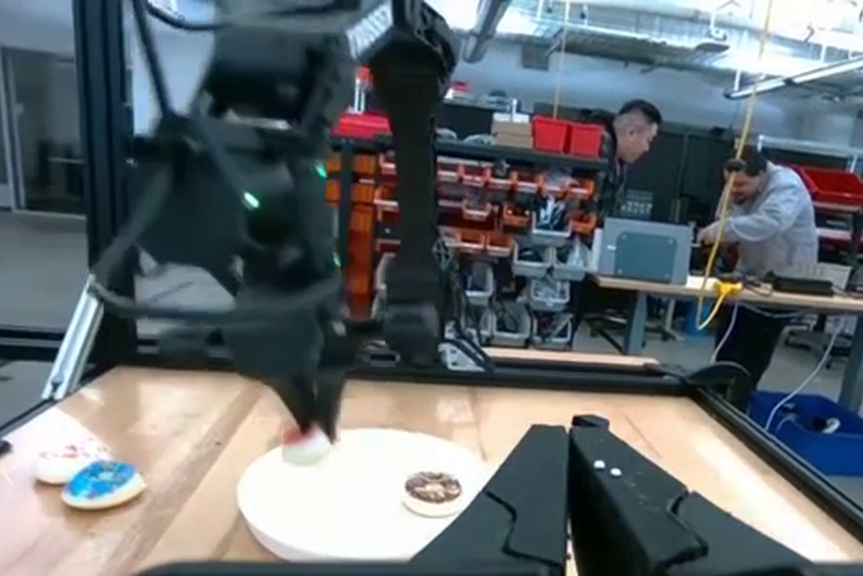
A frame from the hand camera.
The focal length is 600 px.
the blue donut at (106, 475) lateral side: left
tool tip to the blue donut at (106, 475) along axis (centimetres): 27
